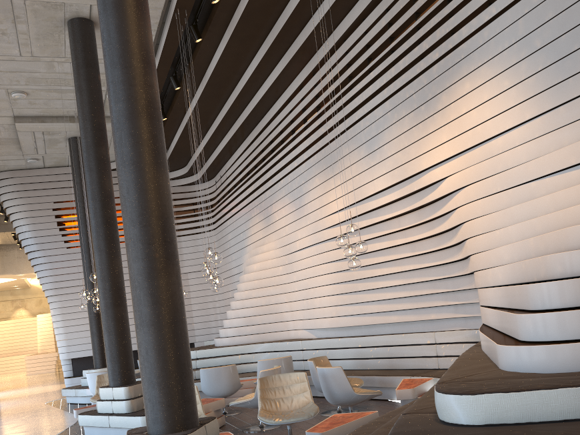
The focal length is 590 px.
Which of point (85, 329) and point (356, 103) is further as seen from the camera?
point (85, 329)

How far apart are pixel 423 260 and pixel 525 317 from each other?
4239 mm

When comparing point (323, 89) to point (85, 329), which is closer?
point (323, 89)

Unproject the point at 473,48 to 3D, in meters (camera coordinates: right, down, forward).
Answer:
(1.82, -1.66, 6.07)

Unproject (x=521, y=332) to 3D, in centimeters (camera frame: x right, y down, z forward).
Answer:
(147, 73, 365)

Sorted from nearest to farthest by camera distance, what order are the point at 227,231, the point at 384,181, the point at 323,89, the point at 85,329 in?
1. the point at 384,181
2. the point at 323,89
3. the point at 227,231
4. the point at 85,329

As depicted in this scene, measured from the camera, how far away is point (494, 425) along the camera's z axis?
294cm

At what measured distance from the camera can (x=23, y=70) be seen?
10.6m

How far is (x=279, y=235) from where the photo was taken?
11.6 metres

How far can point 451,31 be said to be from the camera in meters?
6.45

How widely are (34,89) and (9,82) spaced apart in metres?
0.50

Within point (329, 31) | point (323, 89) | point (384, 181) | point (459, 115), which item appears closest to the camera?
point (459, 115)

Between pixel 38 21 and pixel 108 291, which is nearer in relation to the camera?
pixel 108 291

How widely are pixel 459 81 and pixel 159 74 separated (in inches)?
248

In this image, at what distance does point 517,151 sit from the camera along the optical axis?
552 centimetres

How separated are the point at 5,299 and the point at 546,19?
35.1 m

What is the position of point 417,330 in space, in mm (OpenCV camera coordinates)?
(1848, 1638, 8403)

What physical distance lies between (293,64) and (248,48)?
784 mm

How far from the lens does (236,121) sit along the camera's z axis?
1279 cm

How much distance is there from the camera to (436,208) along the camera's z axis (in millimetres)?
7026

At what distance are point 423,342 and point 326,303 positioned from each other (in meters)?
2.04

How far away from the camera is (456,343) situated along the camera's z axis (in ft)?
25.7

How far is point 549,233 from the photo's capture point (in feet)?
14.5
